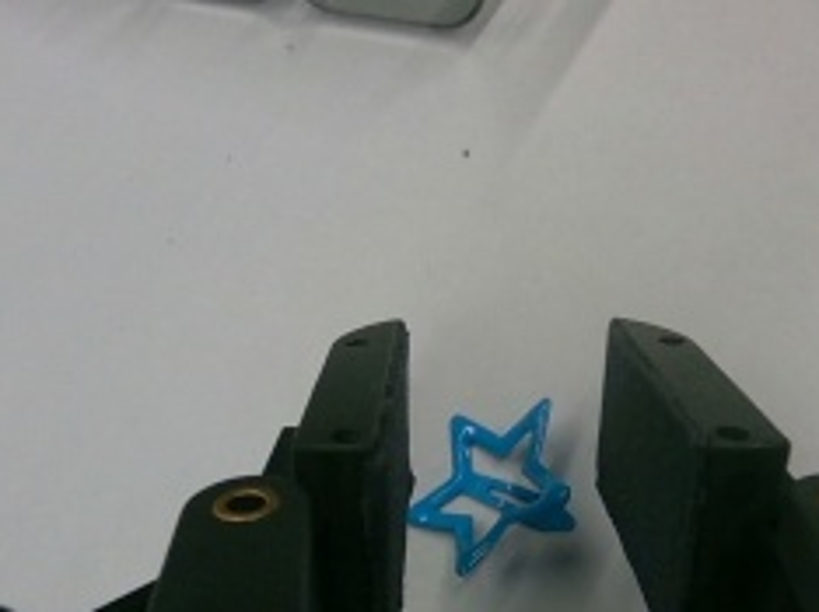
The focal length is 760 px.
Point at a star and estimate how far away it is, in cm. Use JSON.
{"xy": [530, 505], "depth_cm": 12.3}
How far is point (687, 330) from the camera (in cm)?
13.1
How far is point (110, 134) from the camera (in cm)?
20.0
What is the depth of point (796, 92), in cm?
14.9
